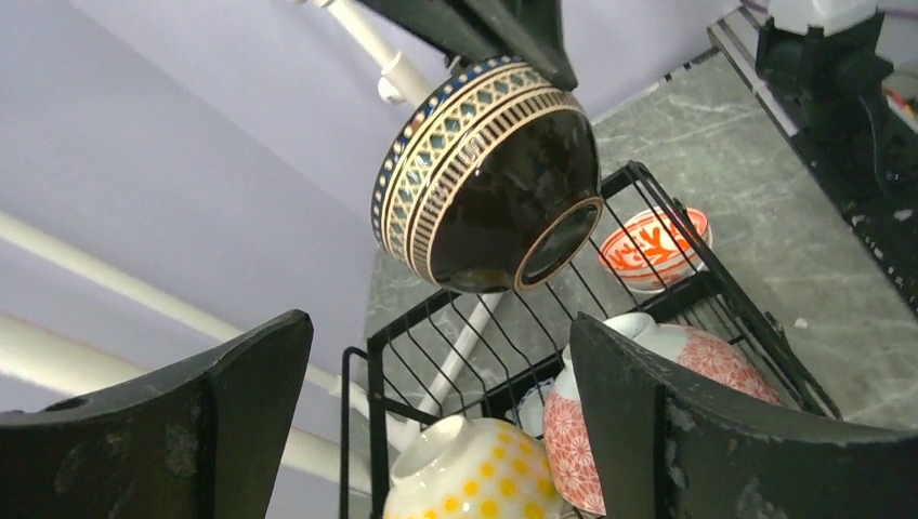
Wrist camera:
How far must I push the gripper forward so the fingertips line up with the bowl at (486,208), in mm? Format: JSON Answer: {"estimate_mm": 47}
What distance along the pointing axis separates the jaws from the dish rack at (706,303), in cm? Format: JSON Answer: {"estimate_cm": 19.8}
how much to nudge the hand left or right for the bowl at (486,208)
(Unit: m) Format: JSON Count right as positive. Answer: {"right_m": 0.016}
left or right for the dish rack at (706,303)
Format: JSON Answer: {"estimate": "right"}
